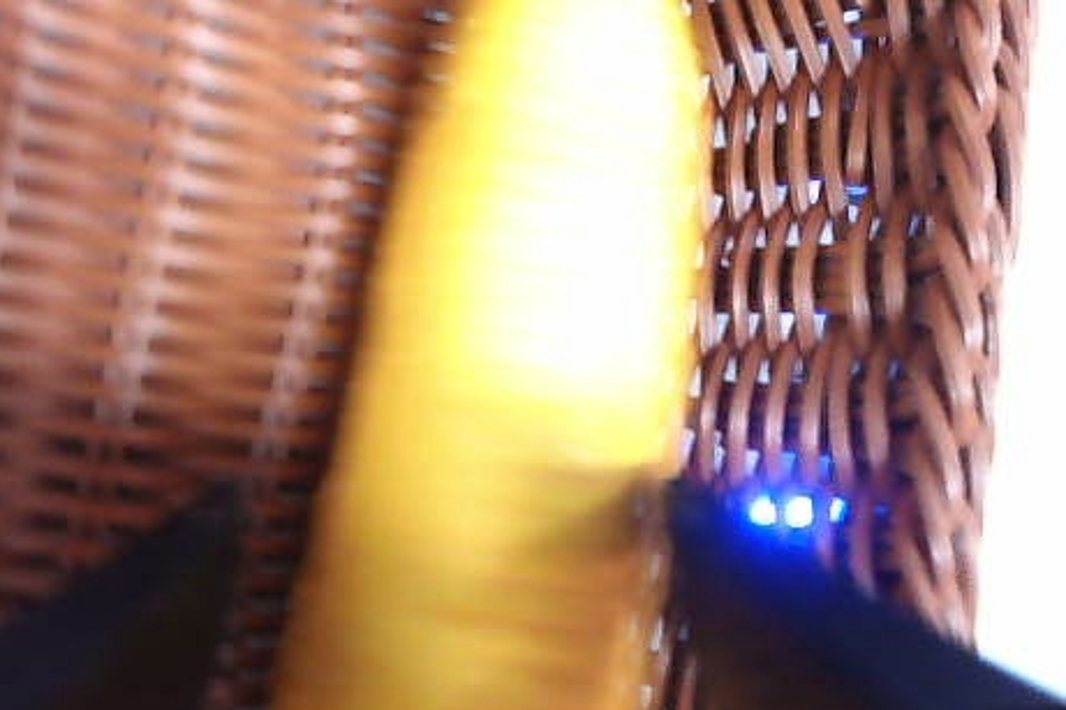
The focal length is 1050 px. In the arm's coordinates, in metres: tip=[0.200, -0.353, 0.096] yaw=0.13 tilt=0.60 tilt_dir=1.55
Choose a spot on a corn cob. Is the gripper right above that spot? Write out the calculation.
Corn cob: at (519, 438)
Spot straight below the gripper: (451, 511)
Gap right in the image ≈ 0.008 m
Gap up in the image ≈ 0.010 m
Image right, in the arm's axes = (cos(yaw), sin(yaw)) = (cos(0.13), sin(0.13)) = (0.992, 0.130)
Image up, in the arm's axes = (-sin(yaw), cos(yaw)) = (-0.130, 0.992)
Move = gap right × image right + gap up × image up = 0.008 × (0.992, 0.130) + 0.010 × (-0.130, 0.992) = (0.007, 0.011) m
Target = tip + move = (0.200, -0.353) + (0.007, 0.011) = (0.207, -0.342) m
Length of the move = √(0.007² + 0.011²) = 0.013 m
Lined up (within 0.02 m)? 0.013 < 0.02, so yes
